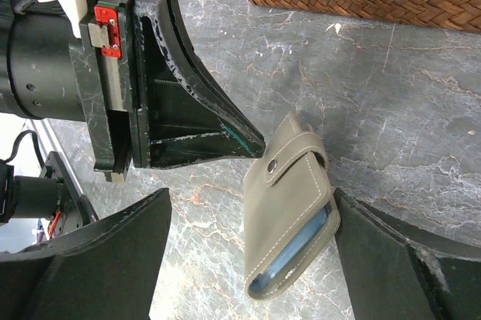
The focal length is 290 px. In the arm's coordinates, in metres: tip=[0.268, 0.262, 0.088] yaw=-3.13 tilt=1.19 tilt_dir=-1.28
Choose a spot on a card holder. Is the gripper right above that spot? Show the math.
Card holder: pixel (292, 219)
Going straight down, the gripper lands at: (270, 196)
Error right in the picture: about 0.022 m
Error up in the picture: about -0.013 m
Picture right, in the arm's axes = (cos(yaw), sin(yaw)) = (cos(-3.13), sin(-3.13)) = (-1.000, -0.012)
Picture up, in the arm's axes = (-sin(yaw), cos(yaw)) = (0.012, -1.000)
Move = error right * picture right + error up * picture up = 0.022 * (-1.000, -0.012) + (-0.013) * (0.012, -1.000) = (-0.022, 0.013) m
Goal = tip + move = (0.268, 0.262) + (-0.022, 0.013) = (0.246, 0.275) m
Length of the move = sqrt((-0.022)^2 + 0.013^2) = 0.026 m
Lined up (within 0.02 m)? 0.026 >= 0.02, so no
